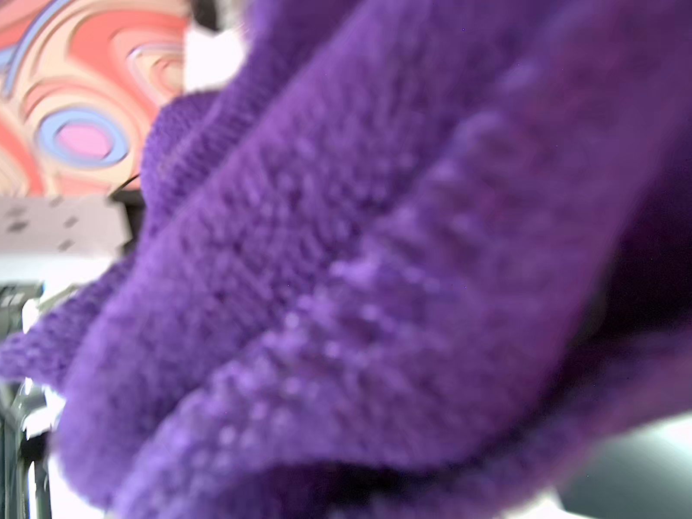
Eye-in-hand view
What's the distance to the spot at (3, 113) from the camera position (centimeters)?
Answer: roughly 38.0 centimeters
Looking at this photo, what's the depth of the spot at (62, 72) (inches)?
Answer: roughly 15.1 inches
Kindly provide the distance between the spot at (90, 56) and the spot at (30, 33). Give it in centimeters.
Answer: roughly 6.6 centimeters
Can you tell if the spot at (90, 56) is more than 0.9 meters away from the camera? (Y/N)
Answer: N
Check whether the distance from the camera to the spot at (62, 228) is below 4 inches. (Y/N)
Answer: N
